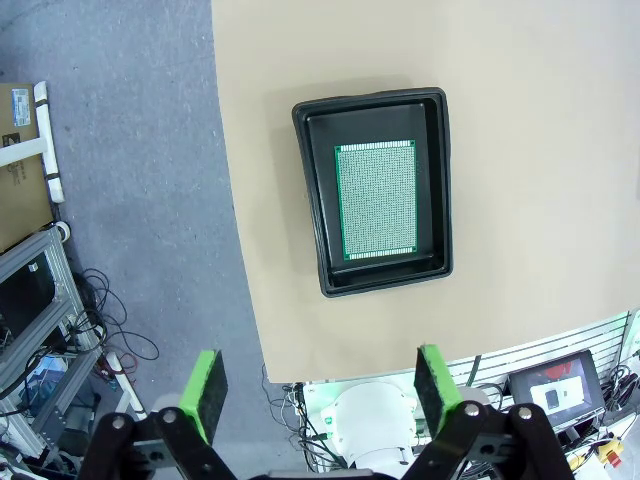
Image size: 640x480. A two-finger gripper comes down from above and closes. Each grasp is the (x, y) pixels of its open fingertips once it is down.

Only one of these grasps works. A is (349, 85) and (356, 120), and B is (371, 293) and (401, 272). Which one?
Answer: A

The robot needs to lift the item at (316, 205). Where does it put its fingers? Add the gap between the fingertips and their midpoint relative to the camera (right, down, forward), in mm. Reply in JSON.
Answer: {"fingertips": [[299, 205], [331, 200]], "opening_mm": 32, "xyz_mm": [-5, -40, 346]}

